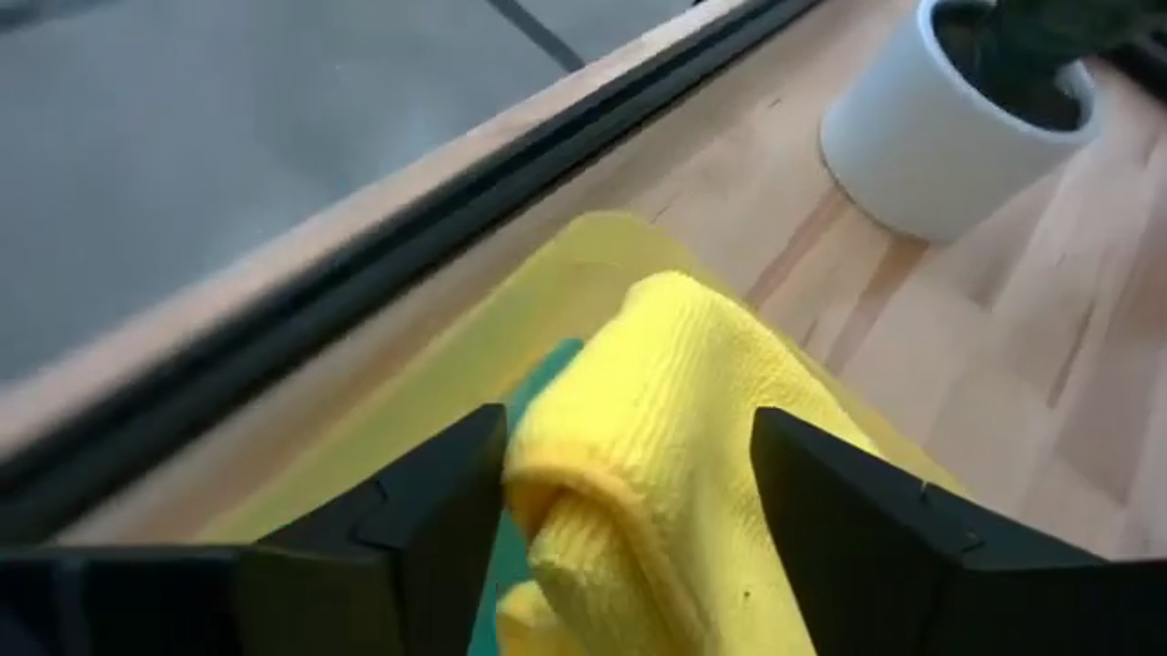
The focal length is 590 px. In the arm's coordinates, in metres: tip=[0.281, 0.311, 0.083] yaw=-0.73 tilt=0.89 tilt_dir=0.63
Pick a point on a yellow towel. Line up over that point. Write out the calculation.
Yellow towel: pixel (662, 582)
Where the gripper would land: (642, 436)
Gap right in the picture ≈ 0.001 m
Gap up in the picture ≈ -0.026 m
Picture right, in the arm's axes = (cos(yaw), sin(yaw)) = (cos(-0.73), sin(-0.73)) = (0.745, -0.667)
Picture up, in the arm's axes = (-sin(yaw), cos(yaw)) = (0.667, 0.745)
Move = gap right × picture right + gap up × picture up = 0.001 × (0.745, -0.667) + (-0.026) × (0.667, 0.745) = (-0.017, -0.020) m
Target = tip + move = (0.281, 0.311) + (-0.017, -0.020) = (0.264, 0.291) m
Length of the move = √((-0.017)² + (-0.020)²) = 0.026 m
Lined up before the move (within 0.02 m)? 0.026 ≥ 0.02, so no
